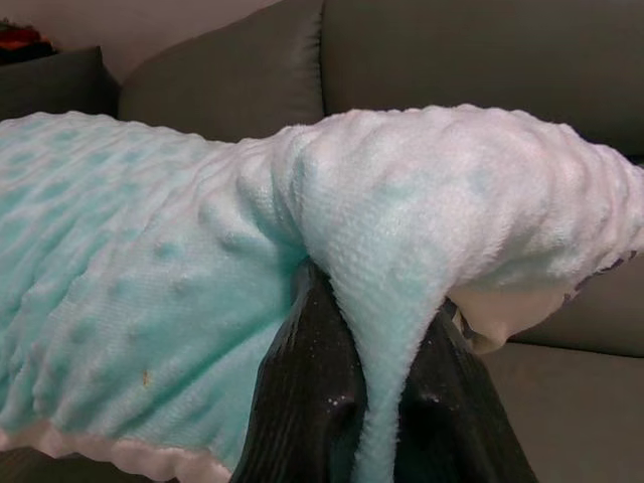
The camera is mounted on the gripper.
- The surface at (186, 160) or the surface at (229, 360): which one is nearer the camera? Tell me briefly.
- The surface at (229, 360), I think.
- Estimate the distance that separates the surface at (186, 160) and the surface at (229, 360). Use inches. A rough figure will do. Tell me briefly.
- The distance is about 3 inches.
- Which one is less deep in the scene, the surface at (264, 202) or the surface at (622, 428)? Tell me briefly.
- The surface at (264, 202), I think.
